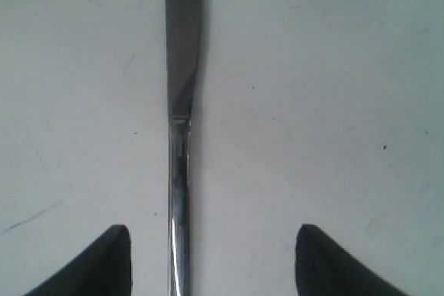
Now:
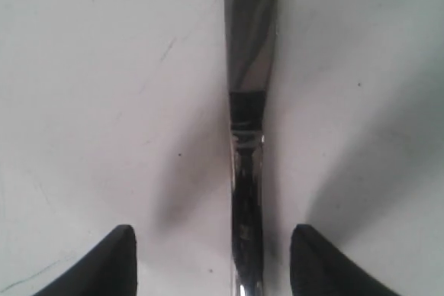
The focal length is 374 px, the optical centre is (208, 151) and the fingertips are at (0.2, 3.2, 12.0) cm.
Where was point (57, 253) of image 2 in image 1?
[49, 201]
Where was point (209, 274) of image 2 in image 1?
[154, 216]
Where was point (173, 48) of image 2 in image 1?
[134, 60]
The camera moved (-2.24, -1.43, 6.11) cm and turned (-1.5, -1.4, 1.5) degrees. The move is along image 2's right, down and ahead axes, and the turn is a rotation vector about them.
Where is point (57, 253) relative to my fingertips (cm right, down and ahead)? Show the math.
Match in image 1: (49, 201)
Lens distortion: small
Corrected for the turn = (49, 201) rotated by (1.5, 1.4, -1.5) degrees = (61, 195)
Parallax in y = 195 − 253 = -58 px
Pixels from centre = 195 − 151 = 44 px
Depth = (focal length × move down − pixels from centre × move ahead) ÷ parallax = (374 × (-1.43) − 44 × 6.11) ÷ (-58) = (-534.82 − 268.84) ÷ (-58) = -803.66 ÷ (-58) = 13.9 cm
Right of the camera = (x − centre x) × depth ÷ focal length = (57 − 208) × 13.9 ÷ 374 = -5.6 cm
Down from the camera = (y − centre y) × depth ÷ focal length = (253 − 151) × 13.9 ÷ 374 = 3.8 cm
From the fingertips = (right, down, depth) − fingertips = (-5.6, 3.8, 13.9) − (0.2, 3.2, 12.0) = (-5.8, 0.6, 1.9) cm
Between the fingers? no
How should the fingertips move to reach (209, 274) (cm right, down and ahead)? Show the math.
Match in image 1: (154, 216)
Lens distortion: small
Corrected for the turn = (154, 216) rotated by (1.5, 1.4, -1.5) degrees = (165, 207)
Parallax in y = 207 − 274 = -67 px
Pixels from centre = 207 − 151 = 56 px
Depth = (focal length × move down − pixels from centre × move ahead) ÷ parallax = (374 × (-1.43) − 56 × 6.11) ÷ (-67) = (-534.82 − 342.16) ÷ (-67) = -876.98 ÷ (-67) = 13.1 cm
Right of the camera = (x − centre x) × depth ÷ focal length = (209 − 208) × 13.1 ÷ 374 = 0.0 cm
Down from the camera = (y − centre y) × depth ÷ focal length = (274 − 151) × 13.1 ÷ 374 = 4.3 cm
From the fingertips = (right, down, depth) − fingertips = (0.0, 4.3, 13.1) − (0.2, 3.2, 12.0) = (-0.2, 1.1, 1.1) cm
Between the fingers? maybe
